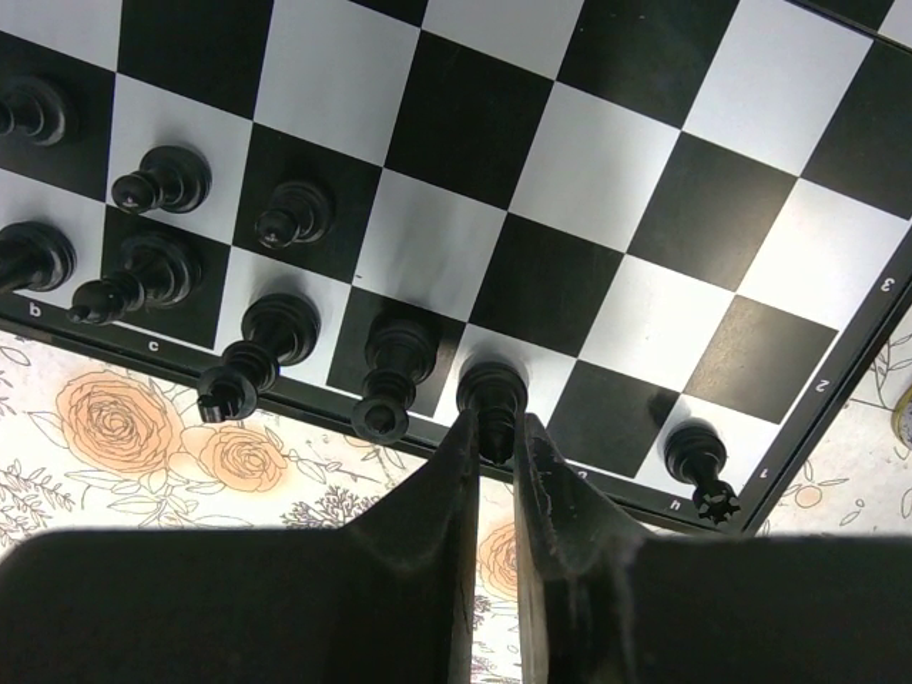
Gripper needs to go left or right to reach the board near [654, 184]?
Right
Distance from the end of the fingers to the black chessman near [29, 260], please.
119 millimetres
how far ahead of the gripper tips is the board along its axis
44 millimetres
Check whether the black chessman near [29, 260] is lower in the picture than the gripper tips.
No
